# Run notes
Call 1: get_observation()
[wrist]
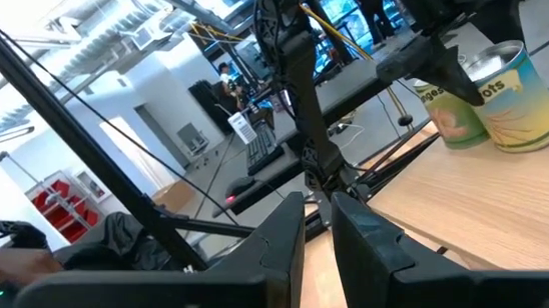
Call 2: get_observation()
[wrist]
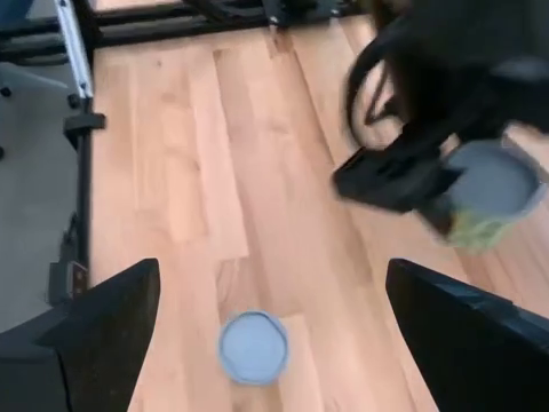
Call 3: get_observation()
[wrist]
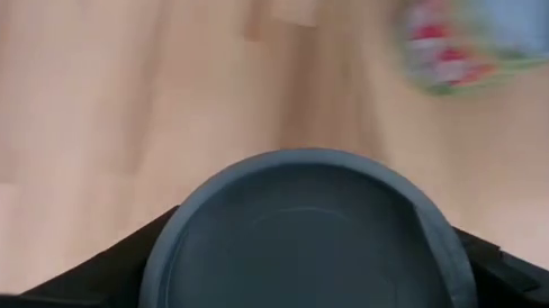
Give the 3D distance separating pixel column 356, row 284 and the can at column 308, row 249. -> Approximately 0.5 in.
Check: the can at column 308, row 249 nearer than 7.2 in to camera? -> Yes.
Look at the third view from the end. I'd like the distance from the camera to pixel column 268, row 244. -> Approximately 2.7 in.
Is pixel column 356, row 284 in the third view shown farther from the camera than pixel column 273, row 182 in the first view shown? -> No.
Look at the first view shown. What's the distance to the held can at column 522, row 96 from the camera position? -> Approximately 11.9 in.
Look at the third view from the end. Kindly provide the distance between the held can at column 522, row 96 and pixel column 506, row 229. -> Approximately 5.3 in.
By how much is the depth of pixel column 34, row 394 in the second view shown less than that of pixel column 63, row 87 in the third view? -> 9.6 in.
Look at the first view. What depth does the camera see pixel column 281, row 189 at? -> Approximately 42.2 in.
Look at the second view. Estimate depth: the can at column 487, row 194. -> Approximately 10.5 in.
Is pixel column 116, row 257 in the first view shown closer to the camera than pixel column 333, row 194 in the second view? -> No.
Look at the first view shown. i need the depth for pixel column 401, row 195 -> Approximately 15.8 in.
